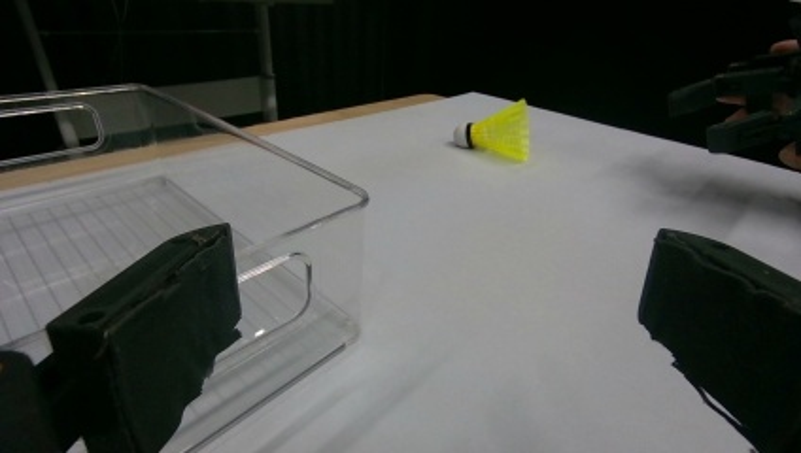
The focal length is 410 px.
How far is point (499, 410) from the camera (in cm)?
17.9
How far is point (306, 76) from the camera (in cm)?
212.4
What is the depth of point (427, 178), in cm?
38.6
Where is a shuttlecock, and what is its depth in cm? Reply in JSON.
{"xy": [495, 134], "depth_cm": 44.4}
